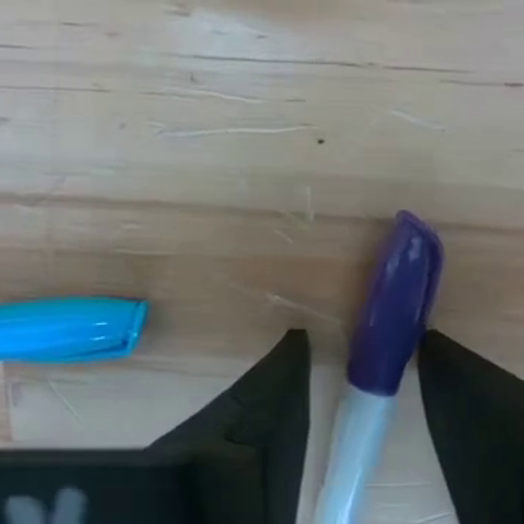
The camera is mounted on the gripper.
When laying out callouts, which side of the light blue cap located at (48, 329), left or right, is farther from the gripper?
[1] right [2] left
2
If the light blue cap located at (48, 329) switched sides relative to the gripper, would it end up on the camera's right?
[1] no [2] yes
2
